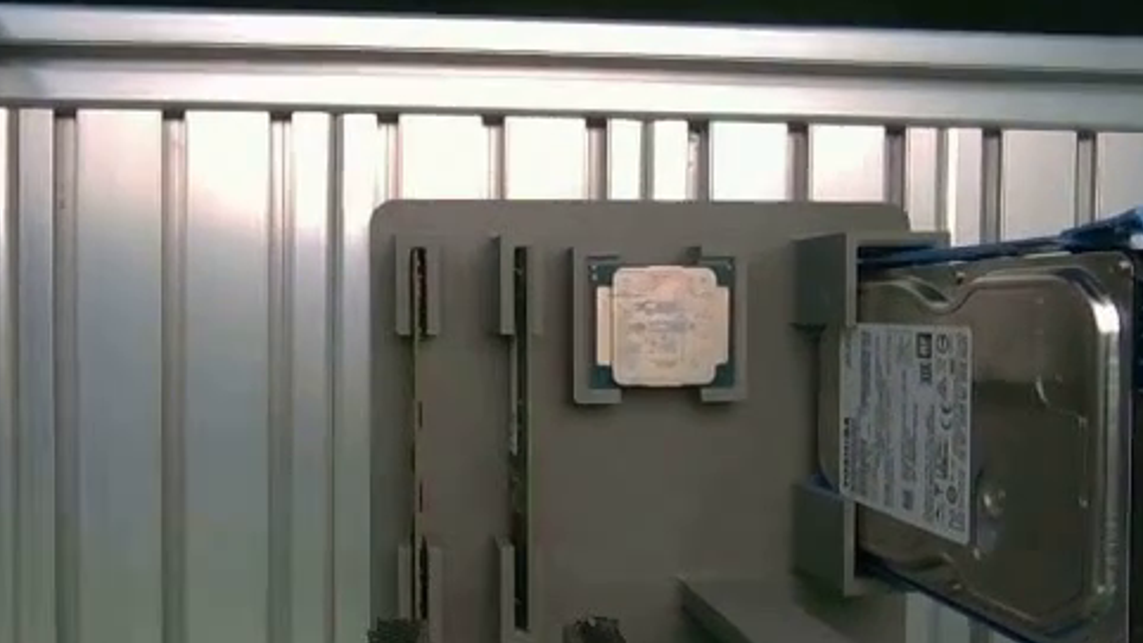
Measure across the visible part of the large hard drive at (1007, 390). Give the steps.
Real size ≈ 10.0 cm
Edge pixels: (1007, 257), (1007, 629)
Apparent size = 629 - 257 = 372 px
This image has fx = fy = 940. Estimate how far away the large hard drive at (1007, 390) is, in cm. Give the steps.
Depth = focal length · real size / apparent size = 940 · 10.0 / 372 = 25.3 cm
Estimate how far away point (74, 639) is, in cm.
34.8
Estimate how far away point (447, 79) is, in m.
0.356
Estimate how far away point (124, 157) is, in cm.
34.7
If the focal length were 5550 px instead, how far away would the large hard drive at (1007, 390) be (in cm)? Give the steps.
Depth = focal length · real size / apparent size = 5550 · 10.0 / 372 = 149.2 cm
